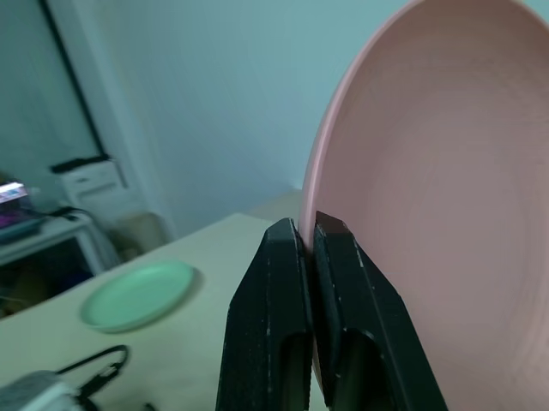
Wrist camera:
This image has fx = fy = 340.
<question>Which is closest to the camera between the spot at column 532, row 183 and the spot at column 380, row 241? Answer in a sentence.</question>
<answer>That's the spot at column 380, row 241.</answer>
<question>What's the range from the camera to the spot at column 508, row 394, in cm? Answer in a sentence.</question>
<answer>I'd say 13.6 centimetres.</answer>
<question>Guess how far the spot at column 297, row 288 is from the lens. Report lengths in cm. Answer in a sentence.</question>
<answer>The camera is 6.5 centimetres from the spot at column 297, row 288.</answer>
<question>The spot at column 455, row 215 is how far from the camera, in cm? Tell me briefly.</question>
<answer>Roughly 13.8 centimetres.</answer>
